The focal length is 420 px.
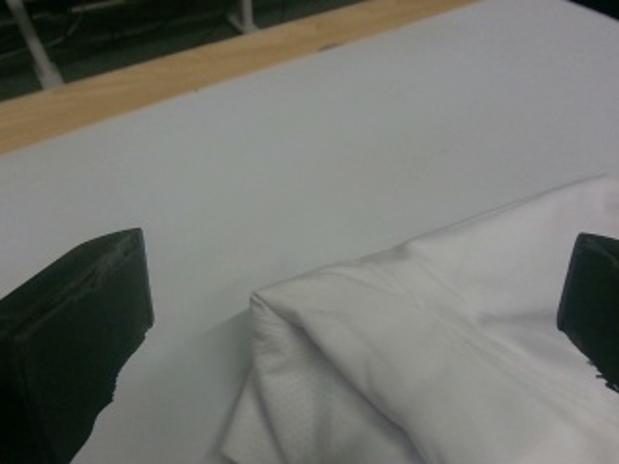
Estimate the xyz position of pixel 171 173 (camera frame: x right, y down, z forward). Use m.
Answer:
(-0.081, -0.034, 0.246)

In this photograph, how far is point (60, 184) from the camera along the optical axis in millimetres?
237

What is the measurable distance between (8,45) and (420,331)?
1.967 m

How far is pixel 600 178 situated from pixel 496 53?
15.8cm

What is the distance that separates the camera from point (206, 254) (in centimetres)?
20.8

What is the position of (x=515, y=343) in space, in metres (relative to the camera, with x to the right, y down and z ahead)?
(0.088, 0.047, 0.177)

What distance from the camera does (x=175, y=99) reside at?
29.5 centimetres

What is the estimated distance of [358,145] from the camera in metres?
0.267

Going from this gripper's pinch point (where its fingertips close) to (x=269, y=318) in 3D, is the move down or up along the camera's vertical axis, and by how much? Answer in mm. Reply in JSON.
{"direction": "down", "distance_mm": 27}

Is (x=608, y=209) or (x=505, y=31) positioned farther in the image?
(x=505, y=31)

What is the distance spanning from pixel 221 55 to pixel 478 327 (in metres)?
0.321

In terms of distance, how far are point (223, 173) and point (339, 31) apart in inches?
9.86

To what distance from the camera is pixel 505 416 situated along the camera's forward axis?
6.03 inches

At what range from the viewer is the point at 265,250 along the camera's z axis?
0.211 meters

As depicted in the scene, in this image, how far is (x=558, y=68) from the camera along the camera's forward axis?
34.1cm

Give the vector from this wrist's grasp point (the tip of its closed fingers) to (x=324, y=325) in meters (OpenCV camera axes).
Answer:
(-0.005, 0.031, 0.058)

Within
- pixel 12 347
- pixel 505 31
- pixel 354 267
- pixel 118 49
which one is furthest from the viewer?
pixel 118 49

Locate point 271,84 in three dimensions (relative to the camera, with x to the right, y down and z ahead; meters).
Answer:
(-0.028, -0.110, 0.313)

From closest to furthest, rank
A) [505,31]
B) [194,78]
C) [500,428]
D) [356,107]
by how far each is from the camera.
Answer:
1. [500,428]
2. [356,107]
3. [194,78]
4. [505,31]

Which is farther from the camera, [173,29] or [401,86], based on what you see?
[173,29]

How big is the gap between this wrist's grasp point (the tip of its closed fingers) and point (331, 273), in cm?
7.8

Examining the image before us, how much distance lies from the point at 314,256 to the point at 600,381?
0.130m

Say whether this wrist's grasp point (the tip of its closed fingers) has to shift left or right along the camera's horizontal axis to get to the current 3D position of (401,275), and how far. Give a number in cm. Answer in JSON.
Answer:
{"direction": "right", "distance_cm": 3.1}

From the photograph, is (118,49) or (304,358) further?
(118,49)

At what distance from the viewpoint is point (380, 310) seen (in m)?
0.181

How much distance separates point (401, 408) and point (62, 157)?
0.235 meters

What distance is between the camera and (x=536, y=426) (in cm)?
14.8
